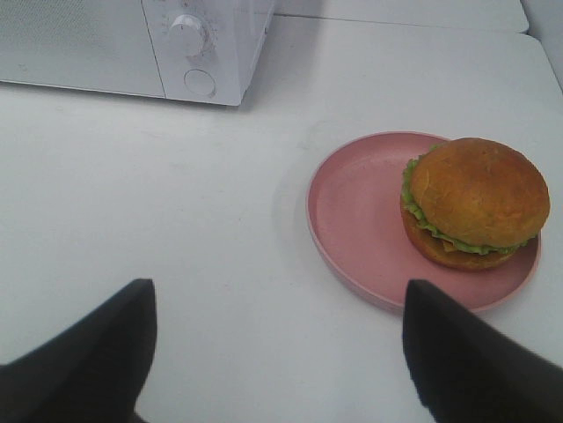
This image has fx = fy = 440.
the burger at pixel 475,202 forward separation from the fingertips along the gripper's pointing direction: 207 mm
left/right shift for the burger at pixel 475,202: right: 151 mm
